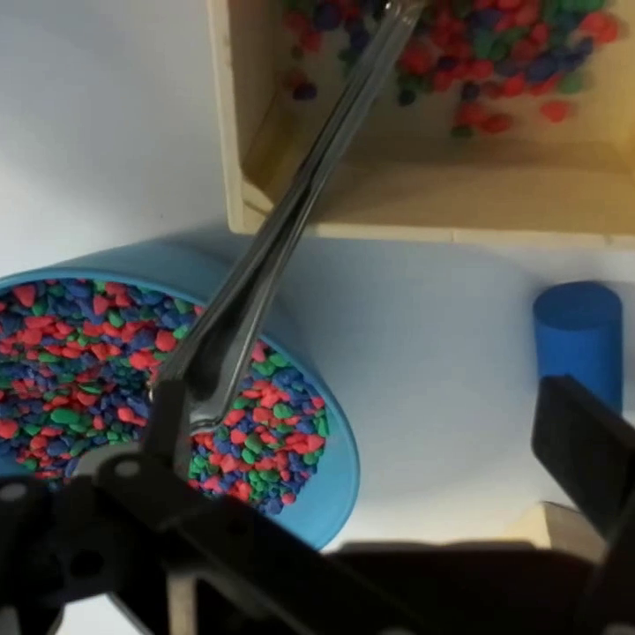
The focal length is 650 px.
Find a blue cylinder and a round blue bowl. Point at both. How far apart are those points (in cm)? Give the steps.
Blue cylinder: at (578, 310), depth ~ 23.8 cm
Round blue bowl: at (155, 265), depth ~ 21.8 cm
Offset across the image ~ 15.4 cm
Depth offset = 23.8 - 21.8 = 2.0 cm
Straight-line distance = sqrt(offset across the image**2 + depth offset**2) = sqrt(15.4**2 + 2.0**2) = 15.5 cm
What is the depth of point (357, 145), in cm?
22.4
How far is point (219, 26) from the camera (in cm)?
15.5
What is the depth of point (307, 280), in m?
0.271
